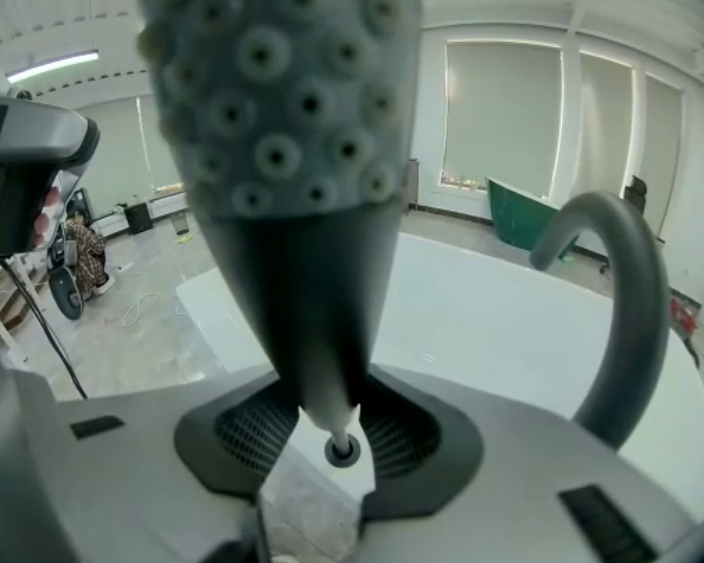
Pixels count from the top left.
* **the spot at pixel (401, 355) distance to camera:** 0.95 metres.
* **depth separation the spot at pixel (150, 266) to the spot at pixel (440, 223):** 1.23 metres.
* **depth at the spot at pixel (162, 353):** 0.94 metres.
